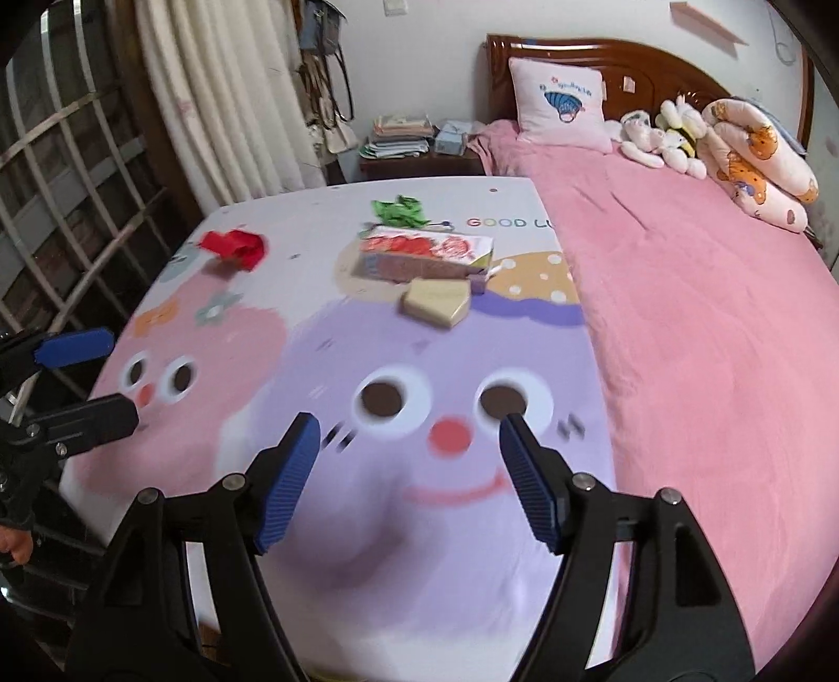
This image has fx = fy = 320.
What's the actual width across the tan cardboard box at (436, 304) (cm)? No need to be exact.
5 cm
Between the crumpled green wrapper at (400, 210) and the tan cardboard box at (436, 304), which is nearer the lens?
The tan cardboard box
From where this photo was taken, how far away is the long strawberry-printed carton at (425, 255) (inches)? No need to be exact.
13 in
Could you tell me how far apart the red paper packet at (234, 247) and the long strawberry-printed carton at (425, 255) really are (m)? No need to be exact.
0.28 m
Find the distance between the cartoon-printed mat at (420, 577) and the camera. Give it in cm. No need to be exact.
18 cm
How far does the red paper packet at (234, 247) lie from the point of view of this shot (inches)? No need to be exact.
16 in
